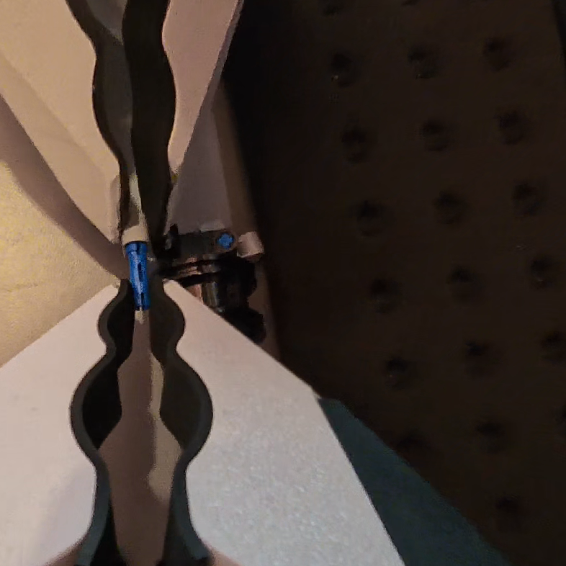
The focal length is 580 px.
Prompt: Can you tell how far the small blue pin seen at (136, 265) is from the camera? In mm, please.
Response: approx. 142 mm

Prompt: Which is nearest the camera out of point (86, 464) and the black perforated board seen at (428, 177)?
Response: point (86, 464)

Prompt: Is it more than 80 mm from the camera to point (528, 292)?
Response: yes

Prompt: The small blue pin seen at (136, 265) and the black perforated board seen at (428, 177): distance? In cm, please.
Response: approx. 9 cm

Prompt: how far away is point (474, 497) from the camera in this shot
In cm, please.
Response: approx. 17 cm

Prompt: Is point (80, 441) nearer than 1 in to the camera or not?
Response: no

